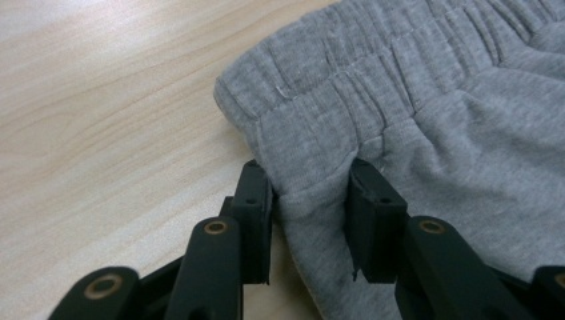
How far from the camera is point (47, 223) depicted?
0.11 m

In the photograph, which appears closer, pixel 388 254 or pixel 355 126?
pixel 388 254

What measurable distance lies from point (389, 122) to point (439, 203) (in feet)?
0.11

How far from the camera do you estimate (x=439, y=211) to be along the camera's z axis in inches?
3.92

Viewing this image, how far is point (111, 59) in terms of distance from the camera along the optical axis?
0.13m

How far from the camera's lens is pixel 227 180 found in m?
0.12

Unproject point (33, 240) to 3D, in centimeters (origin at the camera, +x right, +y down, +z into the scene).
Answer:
(-9.3, 3.1, 10.8)

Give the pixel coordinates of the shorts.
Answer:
[432, 134]

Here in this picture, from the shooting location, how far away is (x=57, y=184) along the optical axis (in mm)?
115

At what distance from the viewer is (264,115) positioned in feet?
0.31

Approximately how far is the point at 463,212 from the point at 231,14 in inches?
5.31

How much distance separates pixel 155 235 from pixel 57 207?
40 millimetres

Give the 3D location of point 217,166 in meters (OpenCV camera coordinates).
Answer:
(-0.027, 0.003, 0.121)

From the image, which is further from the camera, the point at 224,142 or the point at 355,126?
the point at 224,142

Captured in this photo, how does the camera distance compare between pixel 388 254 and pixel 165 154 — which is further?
pixel 165 154

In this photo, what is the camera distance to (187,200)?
0.382ft

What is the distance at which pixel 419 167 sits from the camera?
10.1cm

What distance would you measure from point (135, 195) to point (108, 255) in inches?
0.94
